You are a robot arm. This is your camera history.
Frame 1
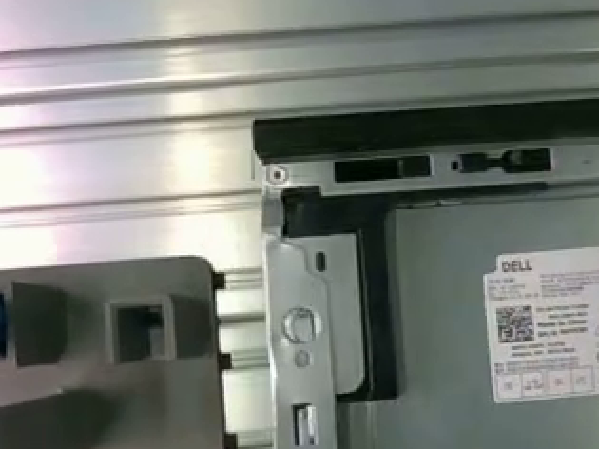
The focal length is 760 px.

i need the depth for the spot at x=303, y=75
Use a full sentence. The distance between the lens and the spot at x=303, y=75 is 0.391 m.
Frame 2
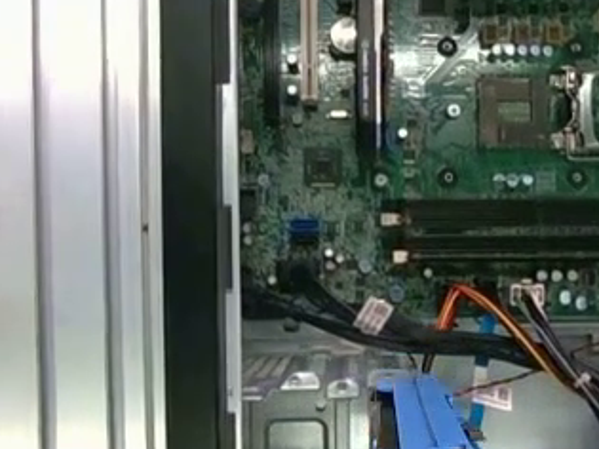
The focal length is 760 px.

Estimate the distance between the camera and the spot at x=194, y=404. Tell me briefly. The spot at x=194, y=404 is at a depth of 0.274 m.
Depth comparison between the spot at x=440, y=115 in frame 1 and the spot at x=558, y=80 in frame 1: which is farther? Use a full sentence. Ranking the spot at x=440, y=115 in frame 1 and the spot at x=558, y=80 in frame 1 by depth, the farther comes out as the spot at x=558, y=80 in frame 1.
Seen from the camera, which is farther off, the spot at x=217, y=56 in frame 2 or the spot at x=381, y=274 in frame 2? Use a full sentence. Measured from the camera, the farther of the spot at x=217, y=56 in frame 2 and the spot at x=381, y=274 in frame 2 is the spot at x=381, y=274 in frame 2.
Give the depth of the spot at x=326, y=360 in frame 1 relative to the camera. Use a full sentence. The spot at x=326, y=360 in frame 1 lies at roughly 0.202 m from the camera.
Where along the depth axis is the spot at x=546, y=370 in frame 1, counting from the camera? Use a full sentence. As far as I can tell, the spot at x=546, y=370 in frame 1 is 0.208 m from the camera.
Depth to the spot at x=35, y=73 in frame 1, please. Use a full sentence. The spot at x=35, y=73 in frame 1 appears at a camera distance of 0.403 m.
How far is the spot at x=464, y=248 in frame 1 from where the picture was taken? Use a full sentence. The distance between the camera and the spot at x=464, y=248 in frame 1 comes out to 0.214 m.
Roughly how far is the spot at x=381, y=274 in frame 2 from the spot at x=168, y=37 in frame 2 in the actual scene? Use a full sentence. distance from the spot at x=381, y=274 in frame 2 to the spot at x=168, y=37 in frame 2 is roughly 0.197 m
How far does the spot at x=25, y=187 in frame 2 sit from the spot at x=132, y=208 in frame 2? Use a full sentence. The estimated distance from the spot at x=25, y=187 in frame 2 to the spot at x=132, y=208 in frame 2 is 0.063 m.
